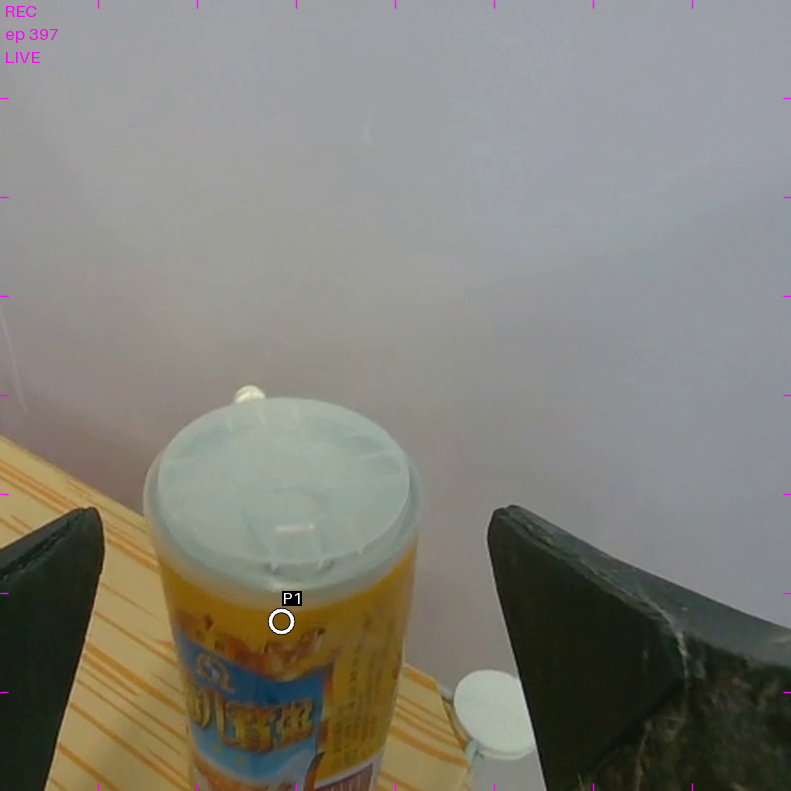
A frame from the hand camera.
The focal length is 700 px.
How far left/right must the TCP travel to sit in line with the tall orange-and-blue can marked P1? 0.4 cm to the left
